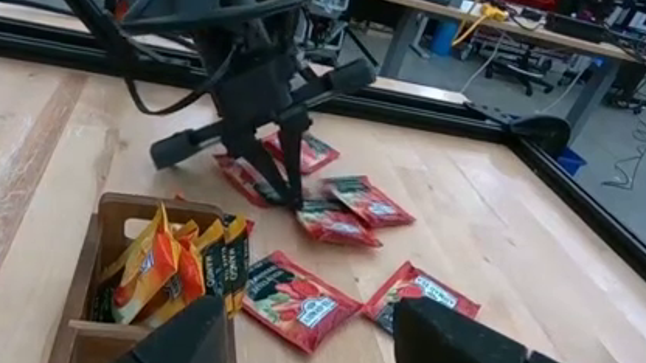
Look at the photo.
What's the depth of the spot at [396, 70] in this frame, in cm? approximately 268.0 cm
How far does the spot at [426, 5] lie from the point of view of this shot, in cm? approximately 215.1 cm
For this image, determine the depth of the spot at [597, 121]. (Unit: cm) approximately 421.4 cm
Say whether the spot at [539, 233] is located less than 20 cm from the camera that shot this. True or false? false
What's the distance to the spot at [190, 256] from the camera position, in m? approximately 0.246 m
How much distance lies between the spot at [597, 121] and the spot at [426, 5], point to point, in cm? approximately 268.6 cm
